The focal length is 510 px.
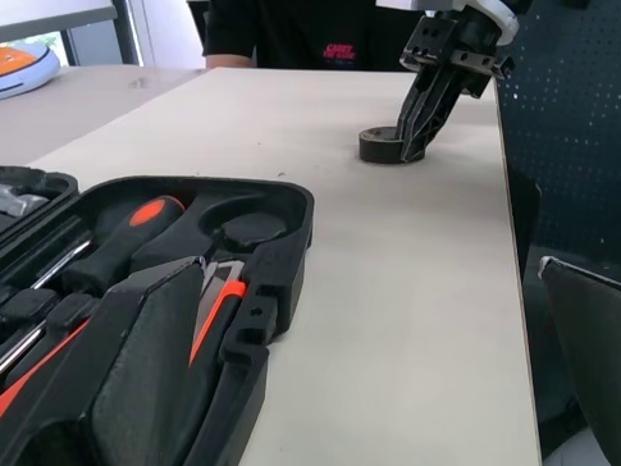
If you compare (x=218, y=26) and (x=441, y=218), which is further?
(x=218, y=26)

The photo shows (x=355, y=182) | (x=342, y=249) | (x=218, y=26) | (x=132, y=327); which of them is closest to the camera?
(x=132, y=327)

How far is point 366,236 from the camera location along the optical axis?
0.933 ft

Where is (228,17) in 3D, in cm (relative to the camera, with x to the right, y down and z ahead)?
(-14.7, -38.9, 92.8)

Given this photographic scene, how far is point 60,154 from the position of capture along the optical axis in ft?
1.39

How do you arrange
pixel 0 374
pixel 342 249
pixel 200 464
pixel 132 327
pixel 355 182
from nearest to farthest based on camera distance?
pixel 132 327
pixel 200 464
pixel 0 374
pixel 342 249
pixel 355 182

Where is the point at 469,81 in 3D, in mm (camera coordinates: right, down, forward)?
(111, -106, 353)

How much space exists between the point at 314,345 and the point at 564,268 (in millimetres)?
128

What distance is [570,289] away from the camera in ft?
0.30

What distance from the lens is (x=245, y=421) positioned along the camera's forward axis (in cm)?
15.8

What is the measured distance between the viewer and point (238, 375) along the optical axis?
169mm

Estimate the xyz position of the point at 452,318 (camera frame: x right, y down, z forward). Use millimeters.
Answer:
(62, 37, 217)

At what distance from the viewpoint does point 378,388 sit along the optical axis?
0.601 feet

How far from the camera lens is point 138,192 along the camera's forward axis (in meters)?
0.30

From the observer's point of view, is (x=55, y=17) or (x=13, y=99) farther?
(x=55, y=17)

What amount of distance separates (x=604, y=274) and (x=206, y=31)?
3.223 ft

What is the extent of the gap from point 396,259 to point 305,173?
129 mm

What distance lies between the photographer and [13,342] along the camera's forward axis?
0.640 feet

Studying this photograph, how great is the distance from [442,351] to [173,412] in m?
0.14

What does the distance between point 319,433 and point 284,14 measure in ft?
2.84

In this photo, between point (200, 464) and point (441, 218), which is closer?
point (200, 464)

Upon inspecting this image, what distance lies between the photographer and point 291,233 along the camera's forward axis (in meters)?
0.25

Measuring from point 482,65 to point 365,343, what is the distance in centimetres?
22.0
